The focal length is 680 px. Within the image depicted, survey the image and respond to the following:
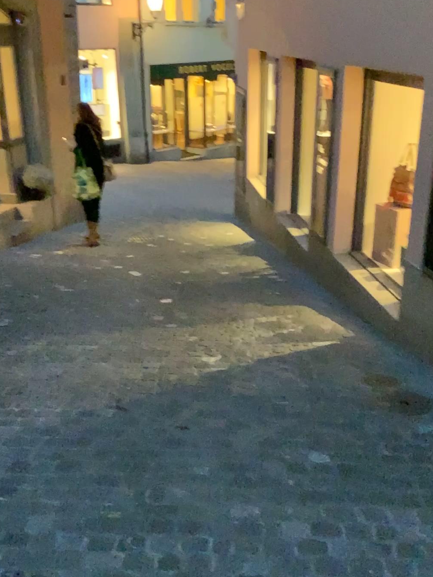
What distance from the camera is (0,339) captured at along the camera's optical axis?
4538mm

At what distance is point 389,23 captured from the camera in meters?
4.28

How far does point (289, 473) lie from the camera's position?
2.71 m

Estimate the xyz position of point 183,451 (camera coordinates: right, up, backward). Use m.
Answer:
(-0.14, -0.71, -2.93)

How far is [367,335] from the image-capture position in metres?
4.49

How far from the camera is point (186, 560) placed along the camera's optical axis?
7.11ft

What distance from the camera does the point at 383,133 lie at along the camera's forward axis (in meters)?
4.16

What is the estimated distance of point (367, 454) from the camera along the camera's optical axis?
2.86 m

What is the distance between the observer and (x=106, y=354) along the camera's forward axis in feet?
13.8

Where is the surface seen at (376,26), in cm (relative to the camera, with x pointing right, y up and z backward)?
(105, 171, -450)

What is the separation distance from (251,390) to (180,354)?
0.72 meters

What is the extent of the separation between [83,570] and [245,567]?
20.0 inches

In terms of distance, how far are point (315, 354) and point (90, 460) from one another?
5.72 feet

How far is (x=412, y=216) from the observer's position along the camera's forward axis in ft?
13.3

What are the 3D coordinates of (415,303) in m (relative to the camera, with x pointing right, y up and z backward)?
(1.20, -0.09, -4.12)
